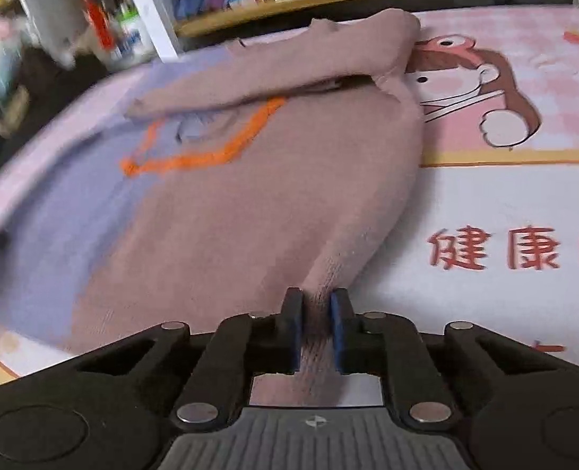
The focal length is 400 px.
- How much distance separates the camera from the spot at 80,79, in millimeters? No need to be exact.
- 667 mm
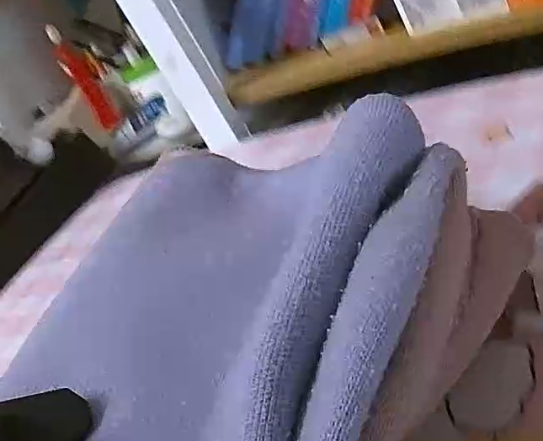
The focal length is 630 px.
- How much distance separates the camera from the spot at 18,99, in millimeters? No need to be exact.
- 895 mm
